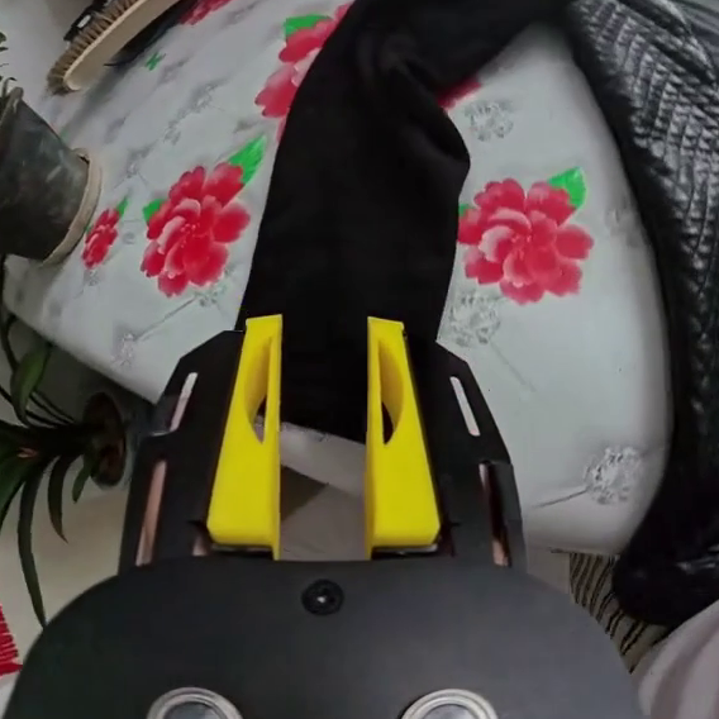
[request] Tell me how far into the scene the point at (x=560, y=501) sits, measured from the camera. Use cm. No need to be exact. Tell me briefly.
[reply] Roughly 18 centimetres.
[request] Seen from the camera, which is farther off, the point at (x=43, y=436) or the point at (x=527, y=270)? Answer in a sentence.
[reply] I'd go with the point at (x=43, y=436).
[request] Which one is less deep in the scene, the point at (x=279, y=74) or the point at (x=574, y=112)? Answer in a sentence.
[reply] It looks like the point at (x=574, y=112) is nearer.
[request] Depth estimate for the point at (x=220, y=171), please. Use cm. No need to be exact. Tell me briefly.
[reply] About 29 centimetres from the camera.
[request] How far away does the point at (x=205, y=67) sit from the point where this was shot? Use cm. No need to be exact. Tell me briefly.
[reply] Somewhere near 32 centimetres.
